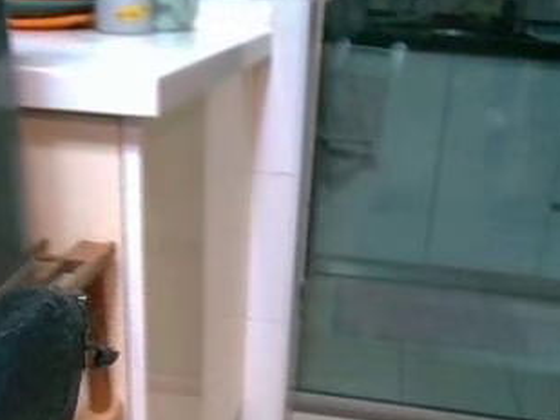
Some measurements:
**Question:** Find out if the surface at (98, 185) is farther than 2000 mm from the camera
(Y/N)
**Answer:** N

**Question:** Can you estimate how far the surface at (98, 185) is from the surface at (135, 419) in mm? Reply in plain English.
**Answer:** The actual distance between the surface at (135, 419) and the surface at (98, 185) is close to 255 mm.

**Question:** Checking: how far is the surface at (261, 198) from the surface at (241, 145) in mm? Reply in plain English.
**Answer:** The actual distance between the surface at (261, 198) and the surface at (241, 145) is close to 132 mm.

